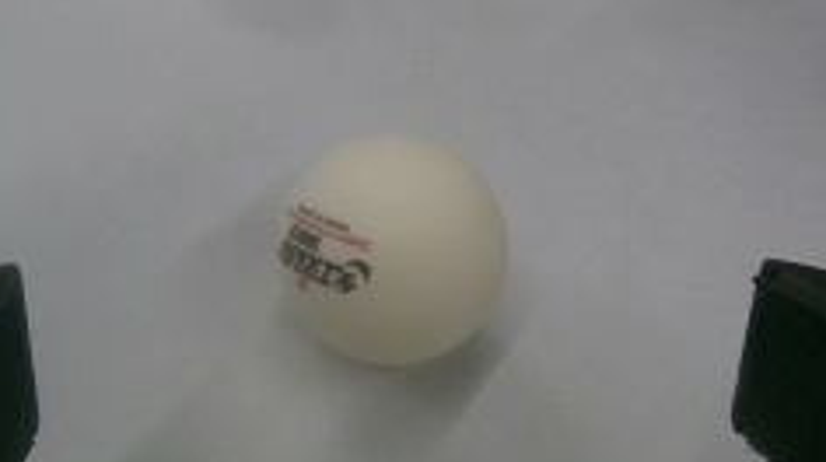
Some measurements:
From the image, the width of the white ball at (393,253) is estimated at 3.7 centimetres.
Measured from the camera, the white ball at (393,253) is 11.6 centimetres away.
